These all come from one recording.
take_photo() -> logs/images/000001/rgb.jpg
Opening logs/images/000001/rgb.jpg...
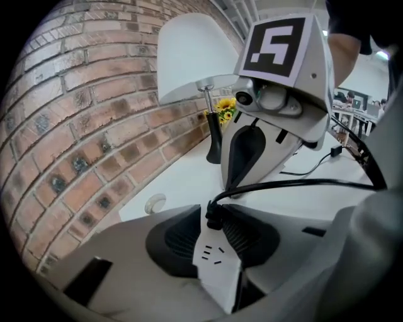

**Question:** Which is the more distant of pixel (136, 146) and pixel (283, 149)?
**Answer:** Pixel (136, 146).

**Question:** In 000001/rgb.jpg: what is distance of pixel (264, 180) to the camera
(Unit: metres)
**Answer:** 0.104m.

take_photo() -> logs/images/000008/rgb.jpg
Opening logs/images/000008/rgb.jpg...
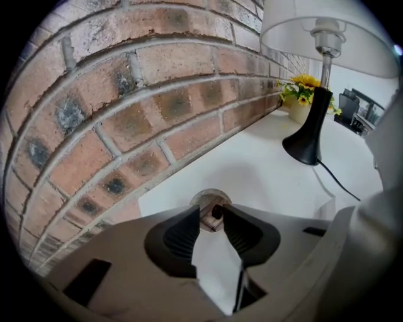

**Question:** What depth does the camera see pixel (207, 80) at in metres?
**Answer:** 0.125m.

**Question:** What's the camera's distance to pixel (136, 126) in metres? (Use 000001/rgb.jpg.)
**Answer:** 0.216m.

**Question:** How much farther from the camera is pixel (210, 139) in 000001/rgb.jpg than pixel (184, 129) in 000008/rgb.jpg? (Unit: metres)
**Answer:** 0.312m.

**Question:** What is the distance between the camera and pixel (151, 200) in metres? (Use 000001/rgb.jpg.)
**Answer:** 0.206m.

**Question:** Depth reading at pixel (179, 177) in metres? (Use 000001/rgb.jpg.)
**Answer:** 0.254m.

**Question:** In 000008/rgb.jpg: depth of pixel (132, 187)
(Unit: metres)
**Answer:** 0.125m.

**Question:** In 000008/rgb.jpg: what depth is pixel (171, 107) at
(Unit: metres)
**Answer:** 0.116m.

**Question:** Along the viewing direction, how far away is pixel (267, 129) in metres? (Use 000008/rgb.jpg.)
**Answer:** 0.236m.

